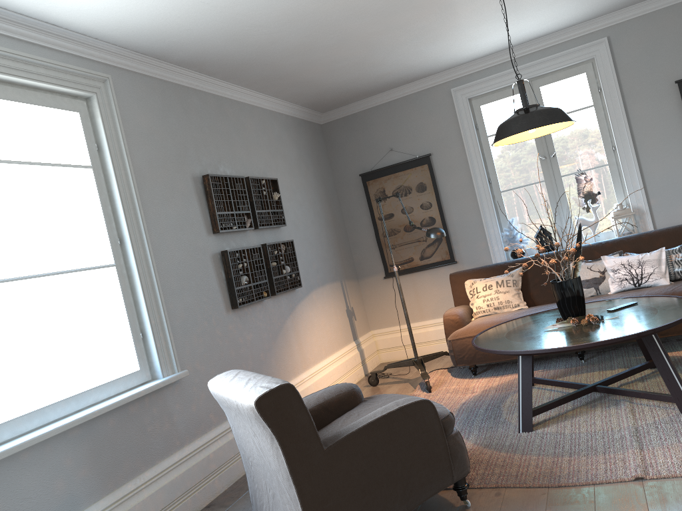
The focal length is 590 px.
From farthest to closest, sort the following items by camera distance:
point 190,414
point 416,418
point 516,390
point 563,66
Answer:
point 563,66 → point 516,390 → point 190,414 → point 416,418

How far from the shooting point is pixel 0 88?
2848 mm

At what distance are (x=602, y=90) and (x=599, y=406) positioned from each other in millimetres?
3154

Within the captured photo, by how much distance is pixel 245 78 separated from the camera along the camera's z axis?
462 cm

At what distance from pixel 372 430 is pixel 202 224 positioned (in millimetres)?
2166

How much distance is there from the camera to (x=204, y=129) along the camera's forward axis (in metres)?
4.30

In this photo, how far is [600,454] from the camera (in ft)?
9.21

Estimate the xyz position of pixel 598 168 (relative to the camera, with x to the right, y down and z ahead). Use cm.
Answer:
(237, -77, 544)

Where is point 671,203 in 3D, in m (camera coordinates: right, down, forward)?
(2.91, -0.42, 5.20)

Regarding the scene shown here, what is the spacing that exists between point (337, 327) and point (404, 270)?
101cm

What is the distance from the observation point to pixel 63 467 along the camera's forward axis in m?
2.66

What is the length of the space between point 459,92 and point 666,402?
354cm

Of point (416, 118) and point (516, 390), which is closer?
point (516, 390)

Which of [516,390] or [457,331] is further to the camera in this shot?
[457,331]

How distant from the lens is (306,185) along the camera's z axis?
5708 millimetres

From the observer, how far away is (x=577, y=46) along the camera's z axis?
5381 mm

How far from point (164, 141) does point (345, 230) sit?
2.83 metres

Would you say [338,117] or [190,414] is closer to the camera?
[190,414]

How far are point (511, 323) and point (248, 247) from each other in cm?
195

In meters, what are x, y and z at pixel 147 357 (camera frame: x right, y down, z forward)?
(-1.10, 0.60, 3.36)

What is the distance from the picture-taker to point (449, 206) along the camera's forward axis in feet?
19.5

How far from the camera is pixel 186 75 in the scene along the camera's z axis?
4172mm

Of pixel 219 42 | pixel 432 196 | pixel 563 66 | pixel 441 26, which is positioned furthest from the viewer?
pixel 432 196
